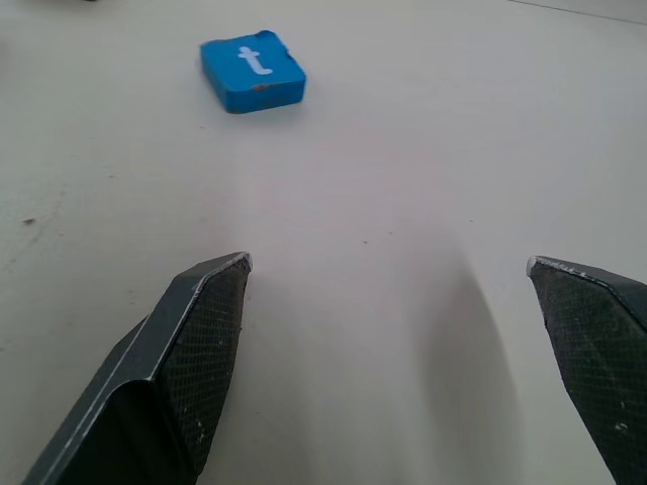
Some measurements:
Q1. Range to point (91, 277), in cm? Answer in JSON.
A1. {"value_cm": 10.0}

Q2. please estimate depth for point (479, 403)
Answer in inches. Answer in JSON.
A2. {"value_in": 3.8}

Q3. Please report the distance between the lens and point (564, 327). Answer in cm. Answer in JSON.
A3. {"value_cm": 8.4}

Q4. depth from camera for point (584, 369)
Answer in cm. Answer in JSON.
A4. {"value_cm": 7.6}

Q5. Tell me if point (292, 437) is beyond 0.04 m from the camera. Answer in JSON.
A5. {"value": true}

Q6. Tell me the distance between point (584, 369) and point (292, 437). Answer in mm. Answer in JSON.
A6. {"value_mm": 60}

